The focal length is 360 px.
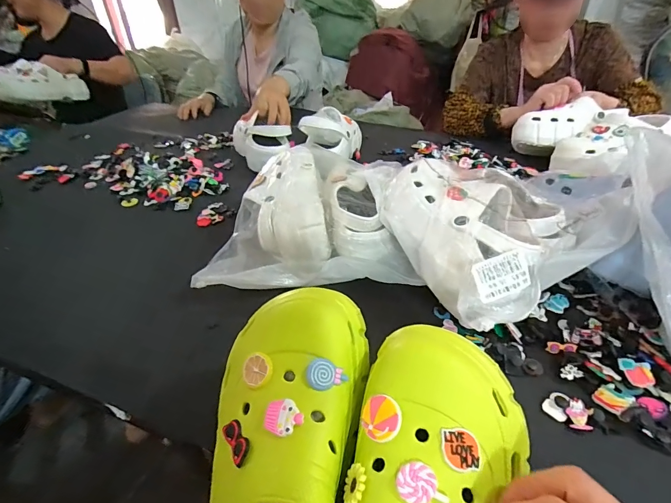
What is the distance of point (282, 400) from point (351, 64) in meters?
2.48

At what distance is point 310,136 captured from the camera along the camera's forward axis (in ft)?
2.64

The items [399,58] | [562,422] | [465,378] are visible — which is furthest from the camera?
[399,58]

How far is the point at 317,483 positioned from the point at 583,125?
0.88 meters

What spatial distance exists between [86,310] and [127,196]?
1.477ft

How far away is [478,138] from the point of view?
0.94m

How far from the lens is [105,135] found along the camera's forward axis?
104.5 cm

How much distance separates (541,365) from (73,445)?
1137mm

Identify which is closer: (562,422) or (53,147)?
(562,422)

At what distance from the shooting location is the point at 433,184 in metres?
0.46

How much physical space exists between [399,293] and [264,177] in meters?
0.34

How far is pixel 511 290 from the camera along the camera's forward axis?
14.12 inches

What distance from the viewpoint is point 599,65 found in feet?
3.07

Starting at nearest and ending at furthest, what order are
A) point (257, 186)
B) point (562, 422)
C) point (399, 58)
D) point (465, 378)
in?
point (465, 378)
point (562, 422)
point (257, 186)
point (399, 58)

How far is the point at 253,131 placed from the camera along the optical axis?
79.0 cm

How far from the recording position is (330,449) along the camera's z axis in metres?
0.23

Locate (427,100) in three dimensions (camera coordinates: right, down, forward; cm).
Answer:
(62.9, -103.7, 245.5)

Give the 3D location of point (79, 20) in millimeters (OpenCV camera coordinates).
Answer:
(-979, -883, 1372)

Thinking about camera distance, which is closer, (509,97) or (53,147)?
(53,147)

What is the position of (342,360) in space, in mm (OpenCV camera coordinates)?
(5, 79, 261)

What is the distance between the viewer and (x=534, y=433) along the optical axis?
344mm

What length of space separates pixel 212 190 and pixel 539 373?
0.64 metres

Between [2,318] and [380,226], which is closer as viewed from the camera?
[380,226]
